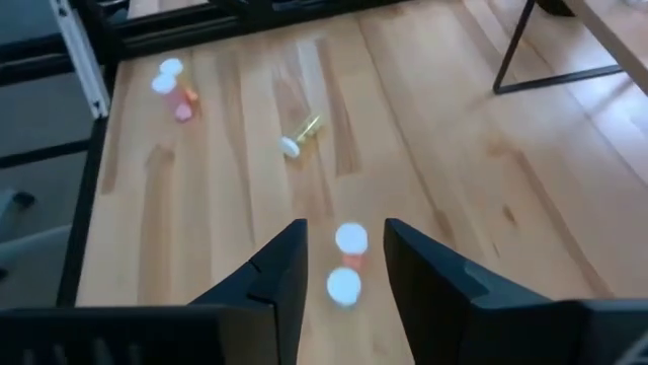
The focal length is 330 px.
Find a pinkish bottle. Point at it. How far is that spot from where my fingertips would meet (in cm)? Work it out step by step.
Where the fingertips would meet: pixel (354, 236), depth ≈ 10.9 cm
Pinkish bottle: pixel (165, 86), depth ≈ 38.1 cm
Forward = object depth - fingertip depth = 38.1 - 10.9 = 27.2 cm
Right of the fingertips ≈ -19.3 cm
Down from the fingertips ≈ -12.7 cm
Total distance = √(forward² + right² + down²) = √(27.2² + (-19.3)² + (-12.7)²) = 35.7 cm
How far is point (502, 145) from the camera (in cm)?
36.7
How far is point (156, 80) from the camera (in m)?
0.385
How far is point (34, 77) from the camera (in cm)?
49.3
